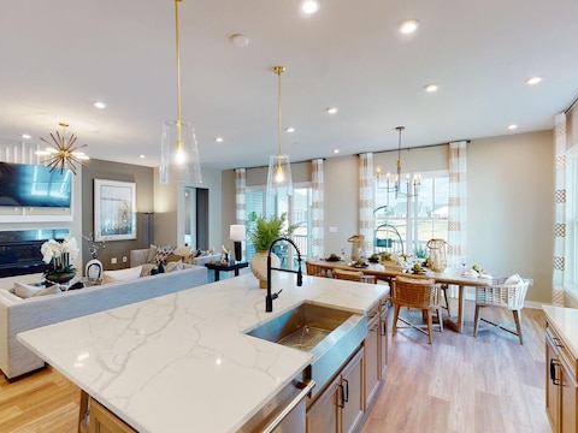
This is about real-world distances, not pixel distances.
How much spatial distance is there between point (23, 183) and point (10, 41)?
4033mm

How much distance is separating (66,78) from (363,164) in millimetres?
5061

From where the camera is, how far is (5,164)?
16.1ft

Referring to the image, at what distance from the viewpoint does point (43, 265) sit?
5466mm

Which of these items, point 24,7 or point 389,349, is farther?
point 389,349

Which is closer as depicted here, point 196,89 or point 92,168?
point 196,89

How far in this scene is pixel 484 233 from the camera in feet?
17.1

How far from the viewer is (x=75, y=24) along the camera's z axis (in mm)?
2012

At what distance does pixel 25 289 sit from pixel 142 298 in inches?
44.1

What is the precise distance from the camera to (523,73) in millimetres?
2815

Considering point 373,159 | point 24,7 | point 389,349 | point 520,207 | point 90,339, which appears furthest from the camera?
point 373,159

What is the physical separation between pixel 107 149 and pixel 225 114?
3.32m

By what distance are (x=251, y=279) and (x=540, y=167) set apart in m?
5.03

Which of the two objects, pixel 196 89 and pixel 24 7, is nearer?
pixel 24 7

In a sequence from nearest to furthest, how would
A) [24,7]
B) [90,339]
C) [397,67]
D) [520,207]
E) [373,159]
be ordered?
[90,339], [24,7], [397,67], [520,207], [373,159]

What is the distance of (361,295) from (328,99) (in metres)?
2.24

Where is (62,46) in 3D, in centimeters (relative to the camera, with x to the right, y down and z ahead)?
(-179, -134, 226)

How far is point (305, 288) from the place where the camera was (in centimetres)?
248

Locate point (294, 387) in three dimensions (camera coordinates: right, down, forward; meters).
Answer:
(0.02, 0.72, 1.22)

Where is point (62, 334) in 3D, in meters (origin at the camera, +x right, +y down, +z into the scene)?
(-1.15, 0.60, 1.46)

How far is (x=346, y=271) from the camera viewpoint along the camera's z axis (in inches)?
160

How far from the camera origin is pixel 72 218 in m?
5.92

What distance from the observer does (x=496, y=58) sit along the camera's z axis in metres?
2.53
